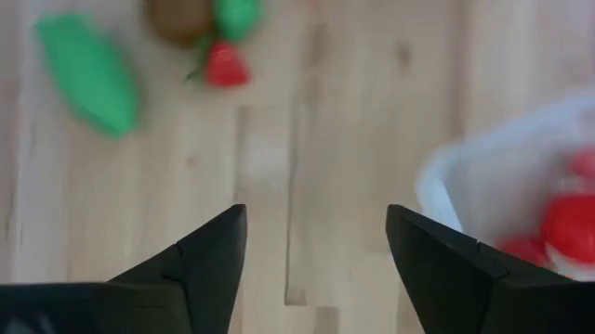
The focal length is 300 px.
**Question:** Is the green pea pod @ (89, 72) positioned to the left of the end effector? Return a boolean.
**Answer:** true

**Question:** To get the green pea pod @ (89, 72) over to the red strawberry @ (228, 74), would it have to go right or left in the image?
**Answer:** right

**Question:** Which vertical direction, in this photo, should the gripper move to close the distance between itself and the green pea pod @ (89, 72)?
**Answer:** up

